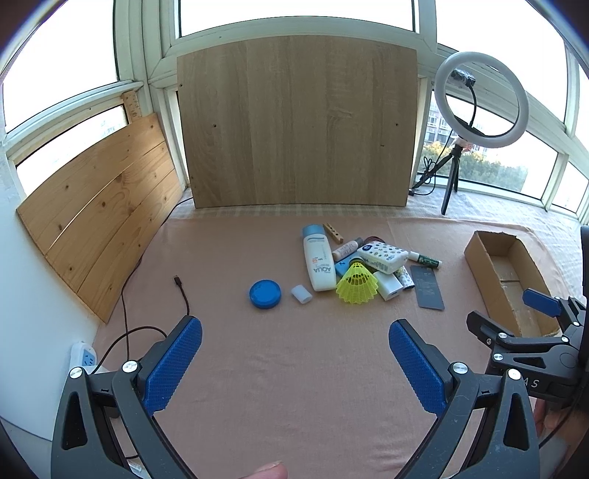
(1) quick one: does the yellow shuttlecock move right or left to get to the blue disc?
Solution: left
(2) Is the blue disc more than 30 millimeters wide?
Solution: Yes
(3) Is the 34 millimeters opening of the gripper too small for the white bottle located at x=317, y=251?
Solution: Yes
